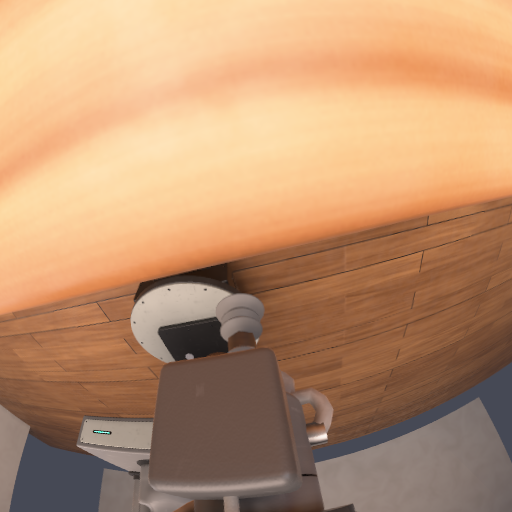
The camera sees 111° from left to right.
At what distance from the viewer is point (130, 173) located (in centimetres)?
7.1

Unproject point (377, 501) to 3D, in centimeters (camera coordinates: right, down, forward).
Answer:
(178.1, 359.8, 235.9)

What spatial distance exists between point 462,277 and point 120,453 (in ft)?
5.505

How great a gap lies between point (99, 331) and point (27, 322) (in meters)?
0.528

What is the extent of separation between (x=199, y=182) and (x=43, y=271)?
79 millimetres

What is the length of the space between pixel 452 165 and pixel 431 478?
4.848 meters

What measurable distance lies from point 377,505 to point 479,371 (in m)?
2.427

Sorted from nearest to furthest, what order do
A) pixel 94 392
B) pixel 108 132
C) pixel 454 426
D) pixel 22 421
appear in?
pixel 108 132 → pixel 94 392 → pixel 22 421 → pixel 454 426

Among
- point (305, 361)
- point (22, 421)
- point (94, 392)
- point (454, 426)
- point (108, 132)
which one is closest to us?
point (108, 132)

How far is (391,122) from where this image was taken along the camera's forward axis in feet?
0.223

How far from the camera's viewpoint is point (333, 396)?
5.627 ft

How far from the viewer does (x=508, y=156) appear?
7.4 cm

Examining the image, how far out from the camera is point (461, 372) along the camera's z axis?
6.600 feet

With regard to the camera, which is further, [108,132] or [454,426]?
[454,426]

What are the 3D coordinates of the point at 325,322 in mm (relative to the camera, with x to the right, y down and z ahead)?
(337, 322, 1220)

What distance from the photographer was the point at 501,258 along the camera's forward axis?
1.150m

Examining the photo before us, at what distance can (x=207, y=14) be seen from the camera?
0.048 meters

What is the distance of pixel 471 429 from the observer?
2663 mm

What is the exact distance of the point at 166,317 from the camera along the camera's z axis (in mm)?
771

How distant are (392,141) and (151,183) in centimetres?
7.7

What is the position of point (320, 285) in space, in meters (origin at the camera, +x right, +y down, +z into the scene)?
(0.272, 0.125, 1.085)

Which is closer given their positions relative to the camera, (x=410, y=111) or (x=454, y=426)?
(x=410, y=111)

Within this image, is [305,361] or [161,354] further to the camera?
[305,361]
